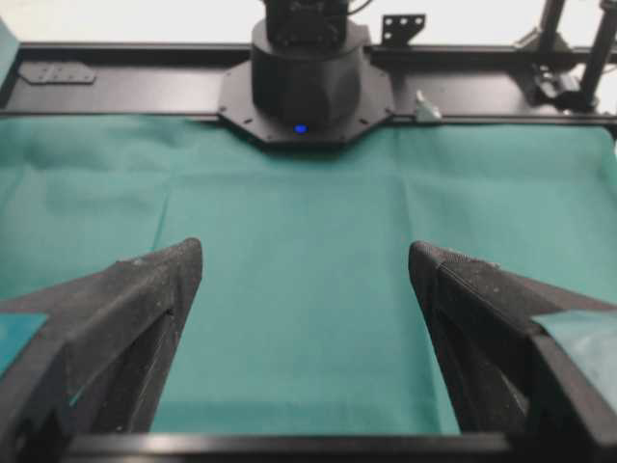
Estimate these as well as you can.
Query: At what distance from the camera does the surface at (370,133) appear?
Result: The depth of the surface at (370,133) is 669 millimeters.
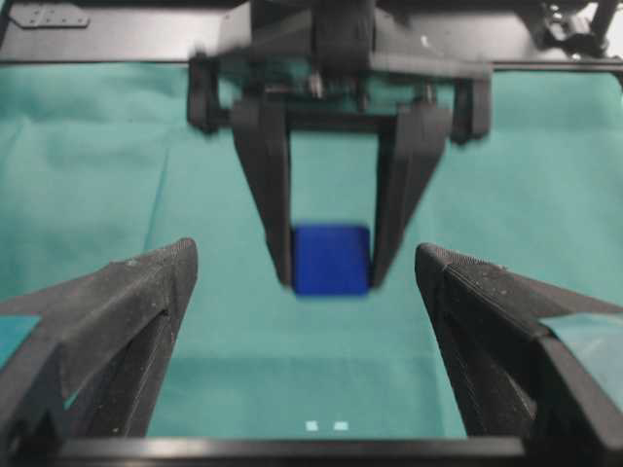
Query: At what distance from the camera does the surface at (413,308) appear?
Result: The depth of the surface at (413,308) is 492 millimeters.
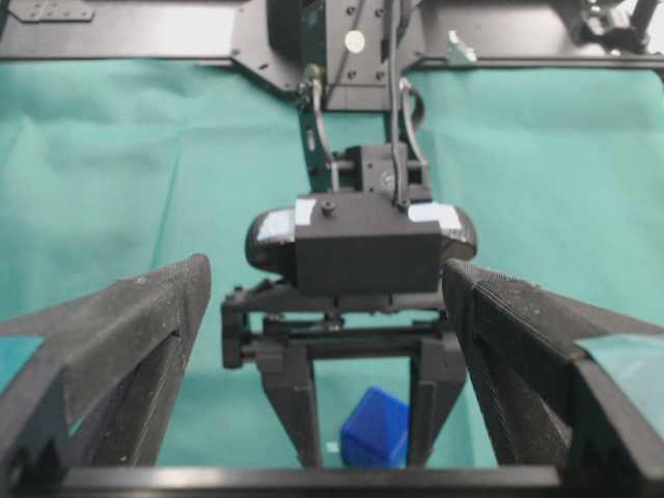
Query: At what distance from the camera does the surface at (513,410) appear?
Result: The depth of the surface at (513,410) is 132 millimeters.
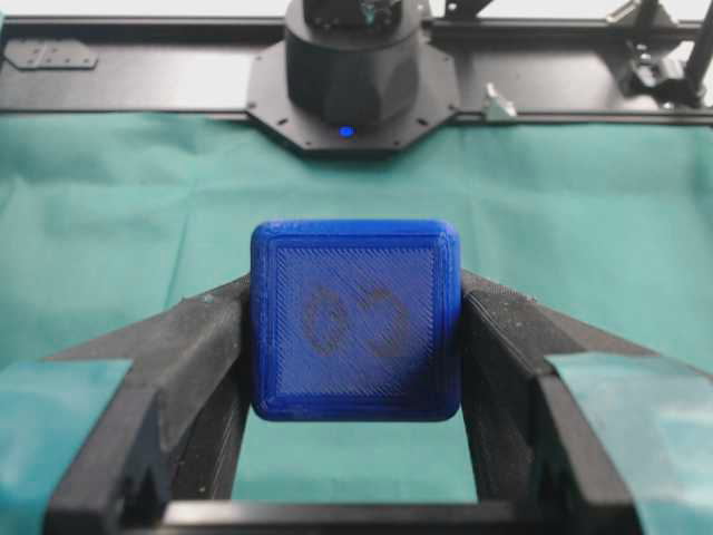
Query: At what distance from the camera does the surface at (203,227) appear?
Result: The depth of the surface at (203,227) is 572 millimeters.
